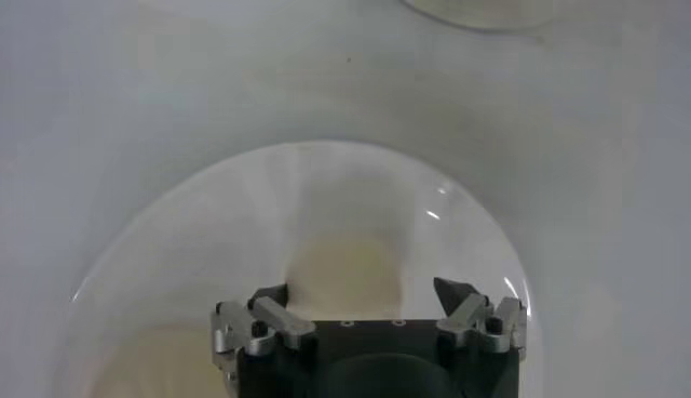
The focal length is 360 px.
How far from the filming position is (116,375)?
0.682ft

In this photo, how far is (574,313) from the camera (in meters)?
0.287

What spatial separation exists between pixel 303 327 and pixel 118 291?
0.124 m

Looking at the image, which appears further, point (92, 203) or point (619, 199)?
point (619, 199)

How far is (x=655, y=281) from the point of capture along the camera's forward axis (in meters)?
0.305

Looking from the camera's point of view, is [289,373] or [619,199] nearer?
[289,373]

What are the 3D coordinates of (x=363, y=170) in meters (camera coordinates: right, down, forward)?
(0.010, -0.023, 0.229)

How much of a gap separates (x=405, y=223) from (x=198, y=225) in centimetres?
13.3

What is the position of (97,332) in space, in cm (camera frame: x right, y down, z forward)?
(-14.4, 7.3, 20.2)

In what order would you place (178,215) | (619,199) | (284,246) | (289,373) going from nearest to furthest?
(289,373) → (178,215) → (284,246) → (619,199)

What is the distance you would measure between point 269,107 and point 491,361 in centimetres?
19.1

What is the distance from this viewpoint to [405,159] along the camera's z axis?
0.230m

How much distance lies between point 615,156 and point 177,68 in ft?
1.118

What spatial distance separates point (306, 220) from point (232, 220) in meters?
0.046

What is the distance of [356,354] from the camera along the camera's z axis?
14.2 centimetres

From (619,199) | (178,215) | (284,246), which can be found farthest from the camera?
(619,199)

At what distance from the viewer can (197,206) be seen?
0.210m

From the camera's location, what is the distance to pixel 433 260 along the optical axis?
0.251 metres

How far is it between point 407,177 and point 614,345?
0.238 meters

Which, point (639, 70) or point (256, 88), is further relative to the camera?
point (639, 70)

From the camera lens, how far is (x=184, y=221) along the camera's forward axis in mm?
210

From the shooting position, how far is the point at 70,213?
21.0 centimetres

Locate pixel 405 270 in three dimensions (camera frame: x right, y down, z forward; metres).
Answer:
(0.040, 0.045, 0.249)
